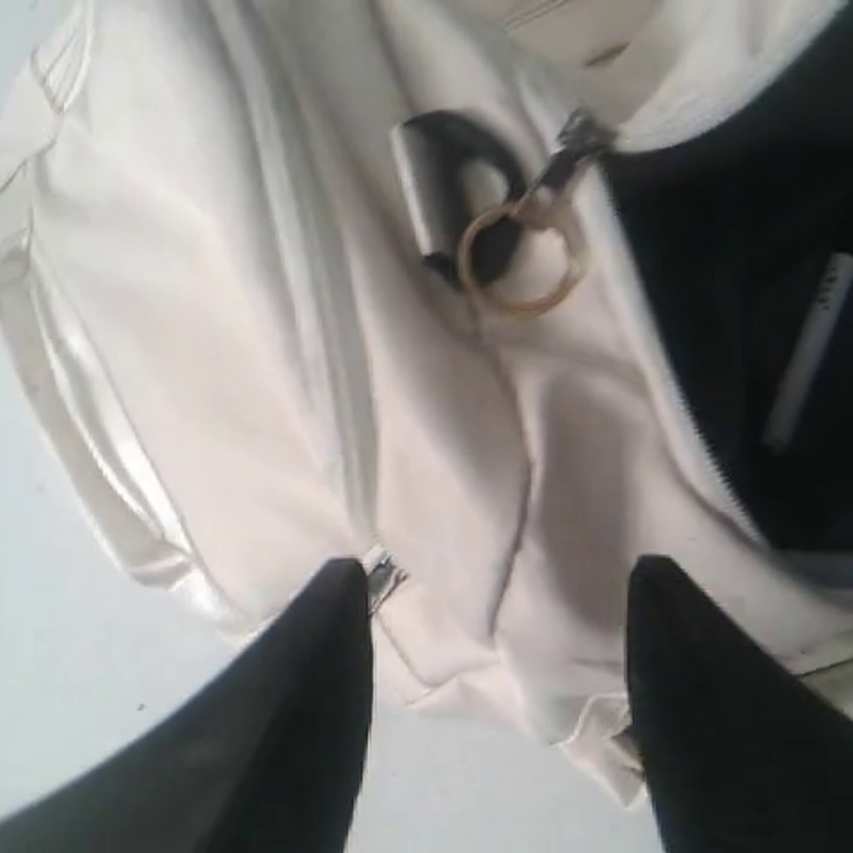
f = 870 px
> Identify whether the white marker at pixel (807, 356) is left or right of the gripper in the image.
Going by the photo, right.
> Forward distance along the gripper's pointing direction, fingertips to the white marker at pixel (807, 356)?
10.4 in forward.
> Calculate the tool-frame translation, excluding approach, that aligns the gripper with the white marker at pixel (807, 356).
Shift 5.5 in right and 2.0 in down.
